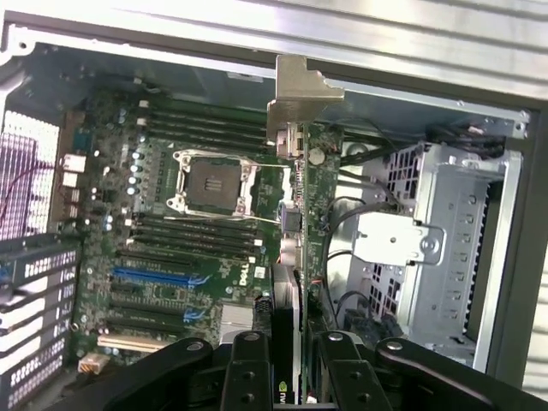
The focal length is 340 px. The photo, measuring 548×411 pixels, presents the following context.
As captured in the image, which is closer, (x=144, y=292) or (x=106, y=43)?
(x=106, y=43)

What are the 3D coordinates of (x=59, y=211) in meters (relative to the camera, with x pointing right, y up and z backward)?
(-0.236, -0.002, -0.369)

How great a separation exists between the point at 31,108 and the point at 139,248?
0.581 feet

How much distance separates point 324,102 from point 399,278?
265 millimetres

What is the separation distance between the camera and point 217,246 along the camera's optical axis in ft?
1.298

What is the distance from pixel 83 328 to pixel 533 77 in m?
0.634

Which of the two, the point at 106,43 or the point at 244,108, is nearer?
the point at 106,43

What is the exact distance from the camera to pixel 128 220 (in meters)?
0.375

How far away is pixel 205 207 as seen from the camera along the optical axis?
1.294ft

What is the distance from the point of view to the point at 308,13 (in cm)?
41.4

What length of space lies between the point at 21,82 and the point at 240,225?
0.782 feet

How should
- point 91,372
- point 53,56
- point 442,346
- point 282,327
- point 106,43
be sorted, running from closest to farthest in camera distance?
1. point 282,327
2. point 106,43
3. point 53,56
4. point 442,346
5. point 91,372

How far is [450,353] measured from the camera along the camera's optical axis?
0.300 metres

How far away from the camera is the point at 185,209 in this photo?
393mm

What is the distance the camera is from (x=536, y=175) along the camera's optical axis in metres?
0.256

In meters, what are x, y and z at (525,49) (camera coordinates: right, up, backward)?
(0.318, 0.202, -0.421)

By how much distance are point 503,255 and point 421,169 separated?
0.346ft

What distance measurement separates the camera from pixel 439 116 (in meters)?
0.290

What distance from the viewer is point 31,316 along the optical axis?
32.0cm

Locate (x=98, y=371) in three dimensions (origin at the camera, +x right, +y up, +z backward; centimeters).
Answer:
(-19.7, -18.3, -37.7)

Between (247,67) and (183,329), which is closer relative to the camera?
(247,67)

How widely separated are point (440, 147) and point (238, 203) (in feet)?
0.721

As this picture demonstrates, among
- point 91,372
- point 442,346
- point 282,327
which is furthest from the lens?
point 91,372
